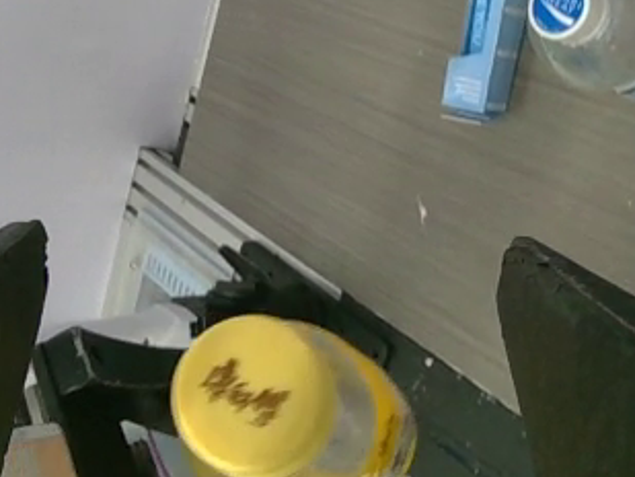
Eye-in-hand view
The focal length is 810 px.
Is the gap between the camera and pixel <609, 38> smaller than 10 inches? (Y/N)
N.
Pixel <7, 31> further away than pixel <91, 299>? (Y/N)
N.
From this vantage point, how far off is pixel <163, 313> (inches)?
24.3 inches.
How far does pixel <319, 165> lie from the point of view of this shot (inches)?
28.5 inches.
